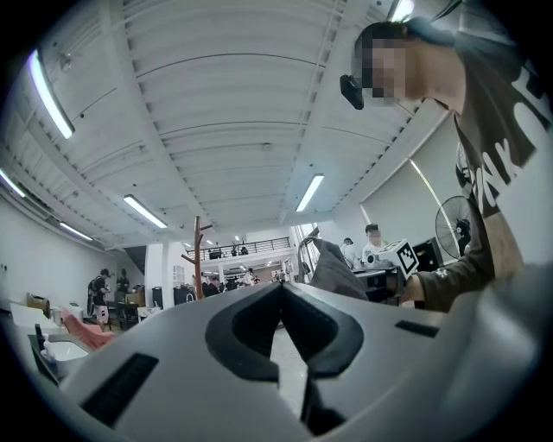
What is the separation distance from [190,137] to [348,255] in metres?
3.509

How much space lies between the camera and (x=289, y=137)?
1.633 m

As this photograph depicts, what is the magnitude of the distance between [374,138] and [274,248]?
4735 millimetres

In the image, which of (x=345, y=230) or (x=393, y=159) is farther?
(x=345, y=230)

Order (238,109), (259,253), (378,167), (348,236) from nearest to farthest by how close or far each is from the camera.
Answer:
(238,109) < (378,167) < (348,236) < (259,253)

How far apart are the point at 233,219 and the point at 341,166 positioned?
9.696 ft

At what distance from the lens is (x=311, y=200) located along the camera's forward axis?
135.76 inches

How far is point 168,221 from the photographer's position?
2734 mm

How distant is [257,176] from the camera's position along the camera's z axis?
7.279 feet

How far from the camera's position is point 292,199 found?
314.8 cm

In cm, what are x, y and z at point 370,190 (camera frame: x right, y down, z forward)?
(230.7, -74.4, 281.8)

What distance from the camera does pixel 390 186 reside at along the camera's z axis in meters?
2.433

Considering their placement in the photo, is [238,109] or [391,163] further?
[391,163]

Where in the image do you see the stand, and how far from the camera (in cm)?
(196, 260), 67.4 cm

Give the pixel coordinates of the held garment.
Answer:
[333,271]

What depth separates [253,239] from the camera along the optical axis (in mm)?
5153

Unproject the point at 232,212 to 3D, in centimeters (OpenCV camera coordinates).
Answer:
(-112.1, -18.2, 315.0)

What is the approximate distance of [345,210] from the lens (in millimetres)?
3818

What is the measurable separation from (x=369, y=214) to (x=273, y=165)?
116.03 inches
